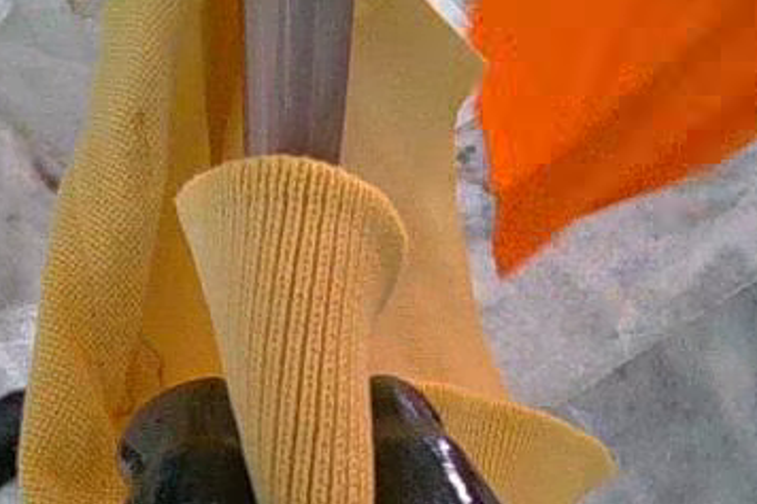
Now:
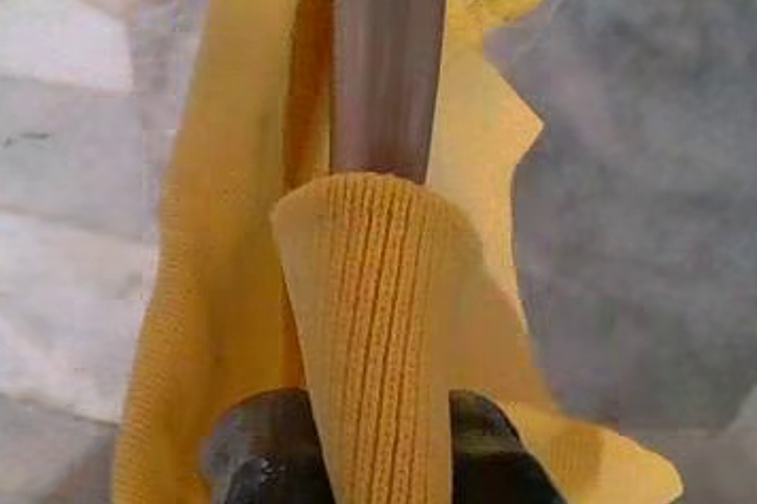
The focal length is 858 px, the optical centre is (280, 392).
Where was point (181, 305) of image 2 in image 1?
moved
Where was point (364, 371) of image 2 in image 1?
moved
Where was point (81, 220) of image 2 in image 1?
hidden
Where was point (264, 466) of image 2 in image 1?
on the gripper
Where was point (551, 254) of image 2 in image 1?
[655, 491]
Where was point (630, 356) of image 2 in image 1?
out of view
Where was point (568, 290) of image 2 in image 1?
out of view
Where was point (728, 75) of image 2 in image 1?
out of view
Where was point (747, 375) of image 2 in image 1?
out of view
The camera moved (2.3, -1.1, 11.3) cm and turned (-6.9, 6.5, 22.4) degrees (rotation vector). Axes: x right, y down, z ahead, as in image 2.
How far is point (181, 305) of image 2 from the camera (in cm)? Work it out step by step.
Same point in image 1: it moved, so can't triangulate
Estimated depth ≈ 10.7 cm
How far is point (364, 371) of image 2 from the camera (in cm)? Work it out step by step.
Same point in image 1: it moved, so can't triangulate
Estimated depth ≈ 6.9 cm
